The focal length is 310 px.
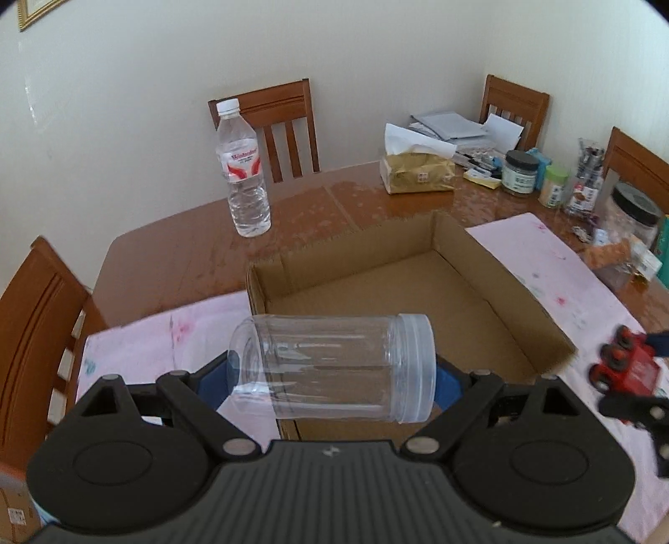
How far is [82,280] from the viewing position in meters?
1.18

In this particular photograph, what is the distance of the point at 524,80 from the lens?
960 mm

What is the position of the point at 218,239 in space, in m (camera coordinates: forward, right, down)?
(0.494, -0.189, -0.069)

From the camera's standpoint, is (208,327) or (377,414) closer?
(377,414)

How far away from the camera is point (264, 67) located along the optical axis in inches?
36.70

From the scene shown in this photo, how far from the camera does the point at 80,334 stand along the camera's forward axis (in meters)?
0.36

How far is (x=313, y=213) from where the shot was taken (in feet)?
1.71

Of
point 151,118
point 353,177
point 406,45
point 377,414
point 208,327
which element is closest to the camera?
point 377,414

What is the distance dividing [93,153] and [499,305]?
4.445 feet

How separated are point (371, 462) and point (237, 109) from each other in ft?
1.46

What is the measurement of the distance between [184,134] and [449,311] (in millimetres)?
1123

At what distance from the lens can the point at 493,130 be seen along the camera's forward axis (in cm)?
115.0

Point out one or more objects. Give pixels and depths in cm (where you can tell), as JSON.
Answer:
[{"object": "open cardboard box", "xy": [464, 234], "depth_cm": 33.3}, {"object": "clear plastic jar", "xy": [335, 366]}]

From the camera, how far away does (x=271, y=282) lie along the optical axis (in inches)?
13.78

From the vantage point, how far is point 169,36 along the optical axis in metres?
0.73

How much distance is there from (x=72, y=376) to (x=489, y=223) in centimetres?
67.7

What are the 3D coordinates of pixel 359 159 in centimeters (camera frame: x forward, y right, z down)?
(132.1, 12.8, -54.5)

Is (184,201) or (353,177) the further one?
(184,201)
